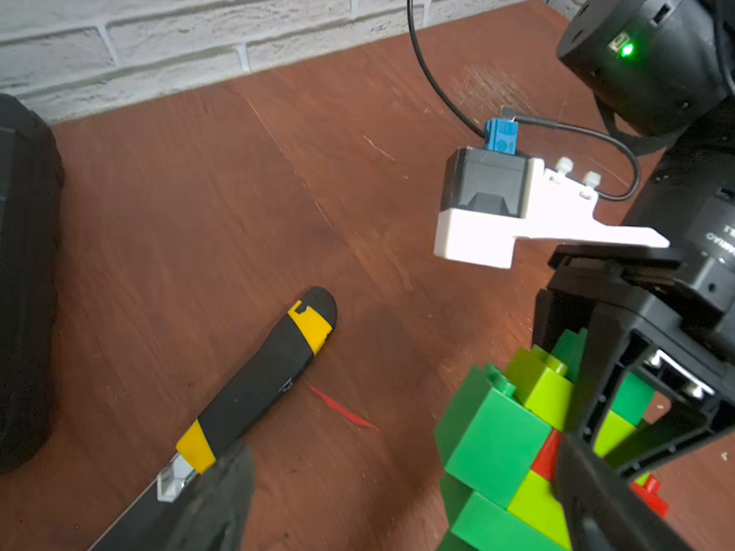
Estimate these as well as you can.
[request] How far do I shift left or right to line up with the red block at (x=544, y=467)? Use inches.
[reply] 2.3 inches to the right
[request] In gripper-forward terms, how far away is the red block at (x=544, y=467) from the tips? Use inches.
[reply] About 1.6 inches
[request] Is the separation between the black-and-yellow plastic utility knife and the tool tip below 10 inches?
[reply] Yes
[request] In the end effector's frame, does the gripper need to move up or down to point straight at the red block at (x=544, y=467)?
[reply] Down
